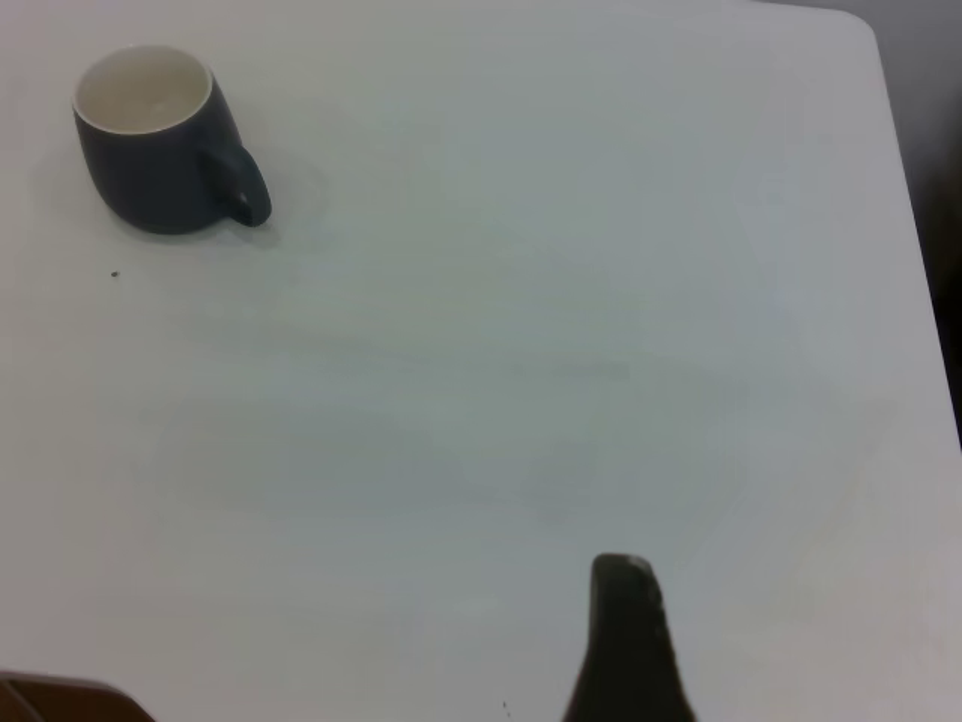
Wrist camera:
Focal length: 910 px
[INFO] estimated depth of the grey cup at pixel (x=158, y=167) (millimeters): 540
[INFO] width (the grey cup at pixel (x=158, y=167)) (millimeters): 95
